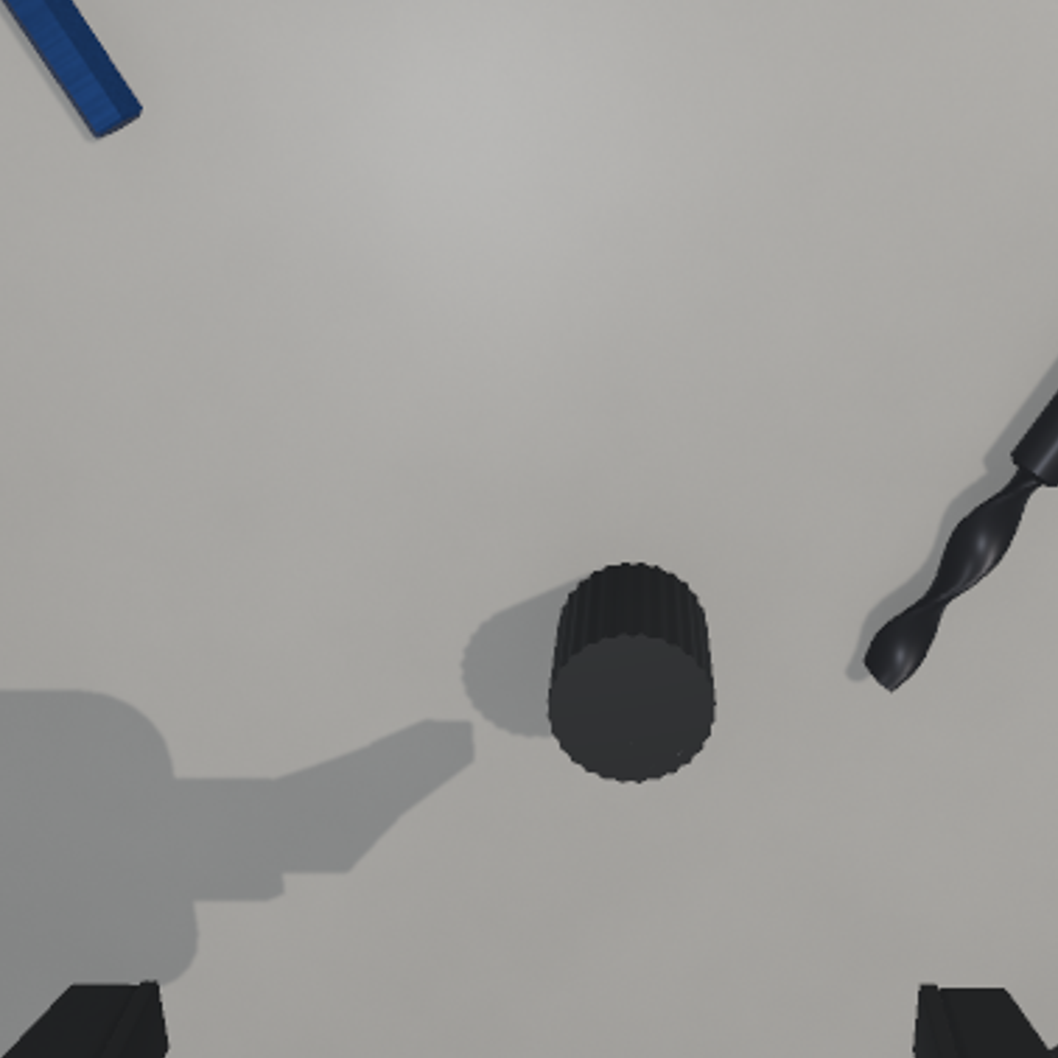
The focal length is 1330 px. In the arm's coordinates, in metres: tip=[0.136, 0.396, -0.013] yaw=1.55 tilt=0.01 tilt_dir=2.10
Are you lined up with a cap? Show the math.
Cap: pixel (631, 675)
Where the gripper would land: (576, 656)
Gap right in the image ~ 0.008 m
Gap up in the image ~ -0.003 m
Image right, in the arm's axes = (cos(yaw), sin(yaw)) = (cos(1.55), sin(1.55)) = (0.021, 1.000)
Image up, in the arm's axes = (-sin(yaw), cos(yaw)) = (-1.000, 0.021)
Move = gap right * image right + gap up * image up = 0.008 * (0.021, 1.000) + (-0.003) * (-1.000, 0.021) = (0.003, 0.008) m
Target = tip + move = (0.136, 0.396) + (0.003, 0.008) = (0.139, 0.404) m
Distance to move = sqrt(0.003**2 + 0.008**2) = 0.009 m
Lined up (within 0.02 m)? 0.009 < 0.02, so yes
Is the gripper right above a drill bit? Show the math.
Drill bit: pixel (1034, 468)
Where the gripper would land: (576, 656)
Gap right in the image ~ 0.071 m
Gap up in the image ~ 0.023 m
Image right, in the arm's axes = (cos(yaw), sin(yaw)) = (cos(1.55), sin(1.55)) = (0.021, 1.000)
Image up, in the arm's axes = (-sin(yaw), cos(yaw)) = (-1.000, 0.021)
Move = gap right * image right + gap up * image up = 0.071 * (0.021, 1.000) + 0.023 * (-1.000, 0.021) = (-0.022, 0.071) m
Target = tip + move = (0.136, 0.396) + (-0.022, 0.071) = (0.114, 0.467) m
Distance to move = sqrt((-0.022)**2 + 0.071**2) = 0.074 m
Lined up (within 0.02 m)? 0.074 >= 0.02, so no
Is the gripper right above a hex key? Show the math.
Hex key: pixel (37, 4)
Where the gripper would land: (576, 656)
Gap right in the image ~ -0.073 m
Gap up in the image ~ 0.090 m
Image right, in the arm's axes = (cos(yaw), sin(yaw)) = (cos(1.55), sin(1.55)) = (0.021, 1.000)
Image up, in the arm's axes = (-sin(yaw), cos(yaw)) = (-1.000, 0.021)
Move = gap right * image right + gap up * image up = -0.073 * (0.021, 1.000) + 0.090 * (-1.000, 0.021) = (-0.092, -0.071) m
Target = tip + move = (0.136, 0.396) + (-0.092, -0.071) = (0.044, 0.325) m
Distance to move = sqrt((-0.092)**2 + (-0.071)**2) = 0.116 m
Lined up (within 0.02 m)? 0.116 >= 0.02, so no
